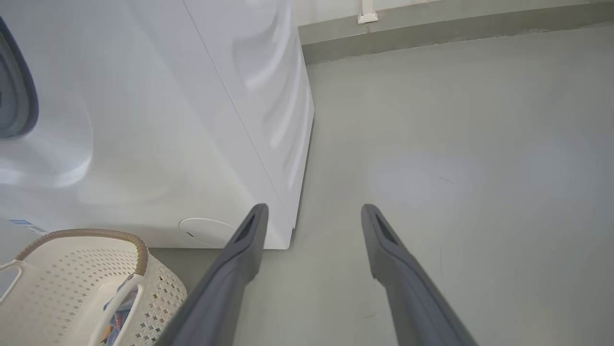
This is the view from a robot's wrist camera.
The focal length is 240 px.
camera depth of the round cap at (x=206, y=226) - 35.0cm.
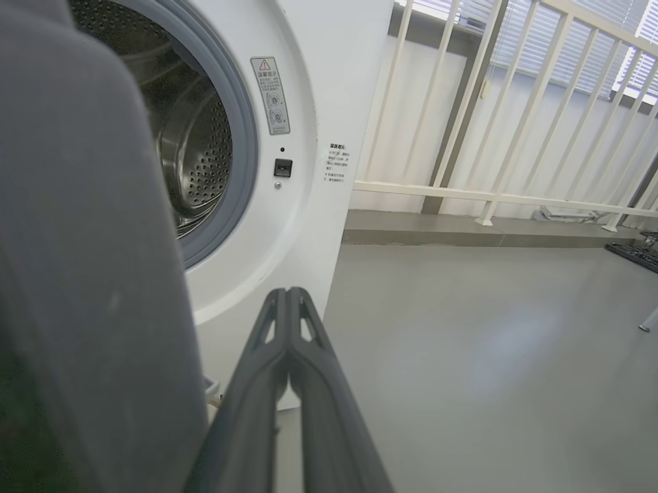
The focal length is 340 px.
camera depth of the spot at (x=613, y=153) - 195.5cm.
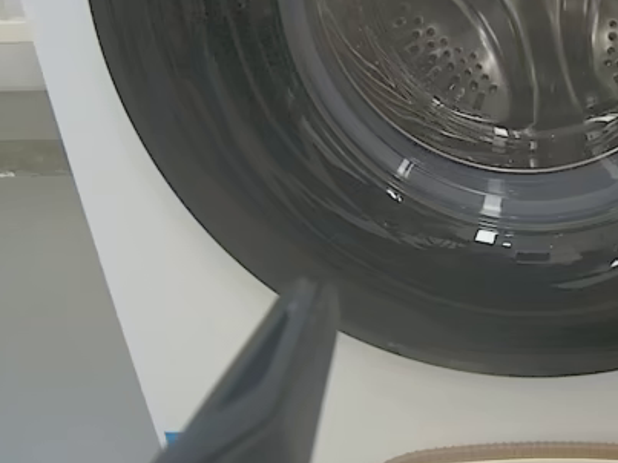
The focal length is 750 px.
camera depth of the spot at (x=11, y=244) - 125.3cm.
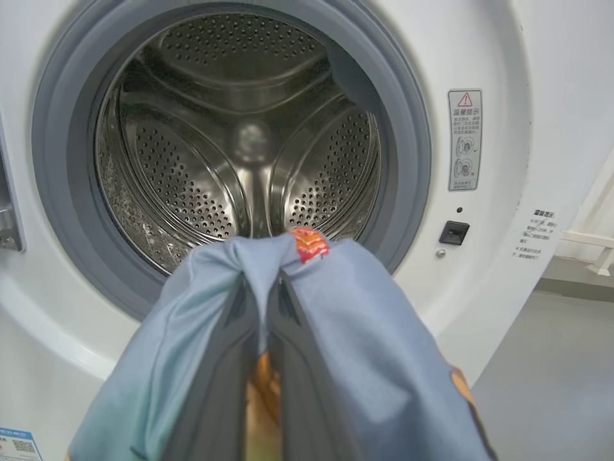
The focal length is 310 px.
camera depth of the spot at (x=590, y=242) - 137.7cm.
